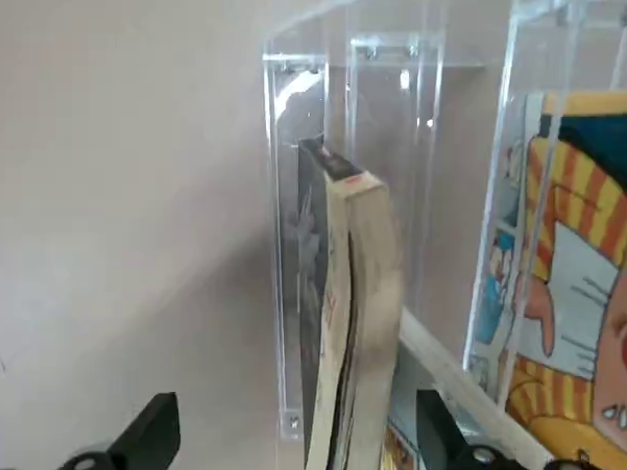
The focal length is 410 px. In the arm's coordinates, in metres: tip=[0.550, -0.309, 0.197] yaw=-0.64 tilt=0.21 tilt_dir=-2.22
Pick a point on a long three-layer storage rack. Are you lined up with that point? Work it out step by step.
Long three-layer storage rack: pixel (286, 208)
Where the gripper would land: (308, 311)
Gap right in the image ≈ -0.021 m
Gap up in the image ≈ 0.030 m
Image right, in the arm's axes = (cos(yaw), sin(yaw)) = (cos(-0.64), sin(-0.64)) = (0.802, -0.597)
Image up, in the arm's axes = (-sin(yaw), cos(yaw)) = (0.597, 0.802)
Move = gap right · image right + gap up · image up = -0.021 · (0.802, -0.597) + 0.030 · (0.597, 0.802) = (0.001, 0.037) m
Target = tip + move = (0.550, -0.309) + (0.001, 0.037) = (0.551, -0.272) m
Length of the move = √(0.001² + 0.037²) = 0.037 m
Lined up (within 0.02 m)? 0.037 ≥ 0.02, so no
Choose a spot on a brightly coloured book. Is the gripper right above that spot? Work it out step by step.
Brightly coloured book: pixel (583, 262)
Where the gripper would land: (308, 311)
Gap right in the image ≈ 0.085 m
Gap up in the image ≈ 0.060 m
Image right, in the arm's axes = (cos(yaw), sin(yaw)) = (cos(-0.64), sin(-0.64)) = (0.802, -0.597)
Image up, in the arm's axes = (-sin(yaw), cos(yaw)) = (0.597, 0.802)
Move = gap right · image right + gap up · image up = 0.085 · (0.802, -0.597) + 0.060 · (0.597, 0.802) = (0.104, -0.003) m
Target = tip + move = (0.550, -0.309) + (0.104, -0.003) = (0.654, -0.312) m
Length of the move = √(0.104² + (-0.003)²) = 0.104 m
Lined up (within 0.02 m)? 0.104 ≥ 0.02, so no
